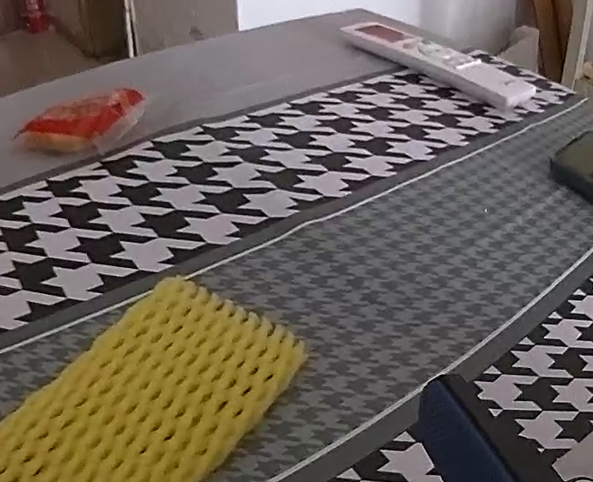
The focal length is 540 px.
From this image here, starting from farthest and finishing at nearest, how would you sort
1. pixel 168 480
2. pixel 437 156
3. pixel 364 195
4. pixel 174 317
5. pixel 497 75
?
pixel 497 75
pixel 437 156
pixel 364 195
pixel 174 317
pixel 168 480

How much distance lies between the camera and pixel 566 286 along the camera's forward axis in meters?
0.238

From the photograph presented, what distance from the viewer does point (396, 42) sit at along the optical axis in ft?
1.458

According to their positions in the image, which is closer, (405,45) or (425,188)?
(425,188)

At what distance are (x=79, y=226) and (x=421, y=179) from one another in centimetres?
19.3

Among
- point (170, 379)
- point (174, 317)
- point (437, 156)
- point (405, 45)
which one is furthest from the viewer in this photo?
point (405, 45)

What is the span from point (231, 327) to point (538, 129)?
0.289 meters

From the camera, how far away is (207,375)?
18.0cm

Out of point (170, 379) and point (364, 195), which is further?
point (364, 195)

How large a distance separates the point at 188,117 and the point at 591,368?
29.3 cm

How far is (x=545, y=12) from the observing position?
1966mm

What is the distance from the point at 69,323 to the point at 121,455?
0.079 meters

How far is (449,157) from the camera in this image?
0.327 meters

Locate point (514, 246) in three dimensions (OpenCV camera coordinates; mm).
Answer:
(113, 4, 260)

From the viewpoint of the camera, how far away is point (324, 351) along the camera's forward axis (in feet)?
0.678

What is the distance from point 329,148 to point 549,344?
0.180 m

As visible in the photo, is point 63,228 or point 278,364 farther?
point 63,228

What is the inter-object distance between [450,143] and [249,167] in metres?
0.135

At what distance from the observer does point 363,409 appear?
0.186 m

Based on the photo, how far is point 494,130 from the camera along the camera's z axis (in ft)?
1.174

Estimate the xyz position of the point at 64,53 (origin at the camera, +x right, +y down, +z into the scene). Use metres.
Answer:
(-1.272, -1.061, 2.669)

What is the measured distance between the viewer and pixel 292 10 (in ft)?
4.575

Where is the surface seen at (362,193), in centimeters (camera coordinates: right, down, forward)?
(3.6, -2.6, 29.2)
